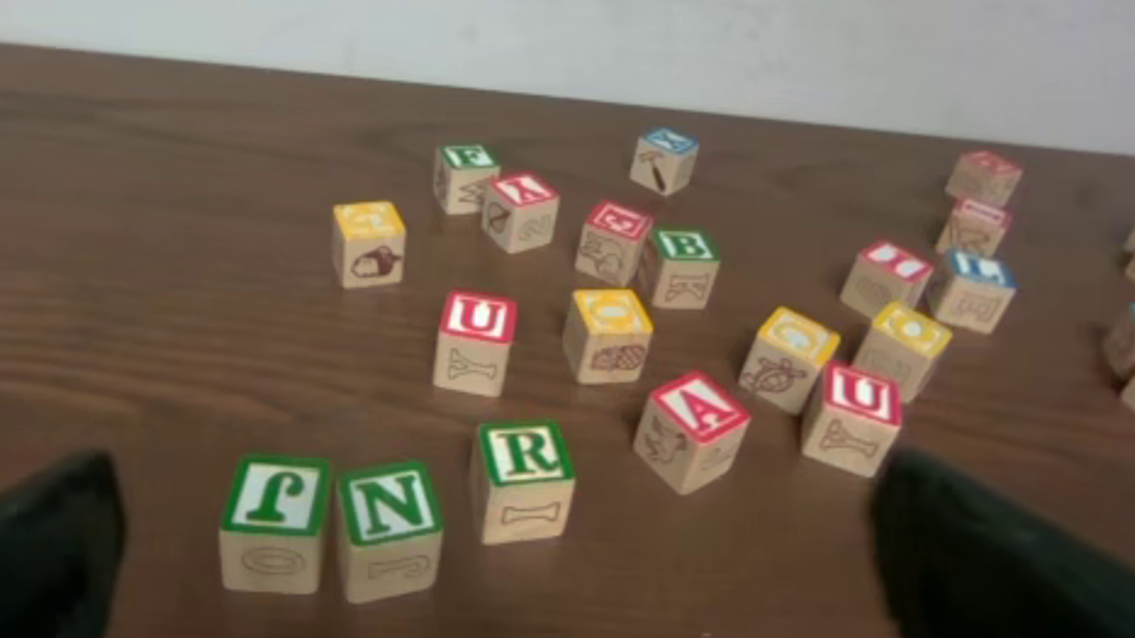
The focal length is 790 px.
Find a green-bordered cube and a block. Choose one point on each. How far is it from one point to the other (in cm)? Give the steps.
Green-bordered cube: at (524, 473), depth ≈ 27.0 cm
Block: at (276, 505), depth ≈ 24.7 cm
Gap in the image plane ≈ 7.9 cm
Depth gap = 27.0 − 24.7 = 2.3 cm
Total distance = √(gap in the image plane² + depth gap²) = √(7.9² + 2.3²) = 8.2 cm
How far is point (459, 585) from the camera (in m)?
0.265
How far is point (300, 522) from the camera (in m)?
0.244
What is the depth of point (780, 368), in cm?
34.8
